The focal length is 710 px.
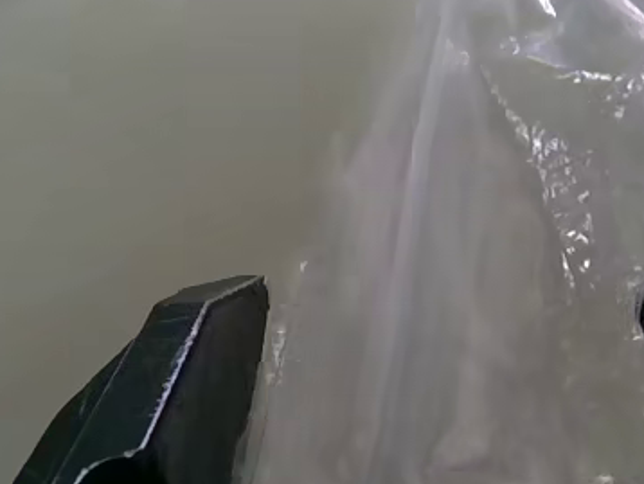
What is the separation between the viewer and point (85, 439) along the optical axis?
0.207 feet

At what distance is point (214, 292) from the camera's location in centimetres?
8.7

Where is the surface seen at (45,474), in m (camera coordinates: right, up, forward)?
(-0.023, -0.020, 0.061)

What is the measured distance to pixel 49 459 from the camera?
0.062 meters

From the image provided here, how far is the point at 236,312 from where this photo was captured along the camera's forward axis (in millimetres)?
88

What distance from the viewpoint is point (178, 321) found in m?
0.077

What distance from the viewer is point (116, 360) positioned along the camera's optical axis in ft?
0.236

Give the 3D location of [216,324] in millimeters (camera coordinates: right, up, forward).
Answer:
(-12, -9, 80)

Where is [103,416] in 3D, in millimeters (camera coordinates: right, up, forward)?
(-20, -16, 65)

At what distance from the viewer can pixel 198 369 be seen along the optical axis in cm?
7.3

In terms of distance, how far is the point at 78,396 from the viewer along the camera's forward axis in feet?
0.224

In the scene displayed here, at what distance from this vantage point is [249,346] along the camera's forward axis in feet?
0.305
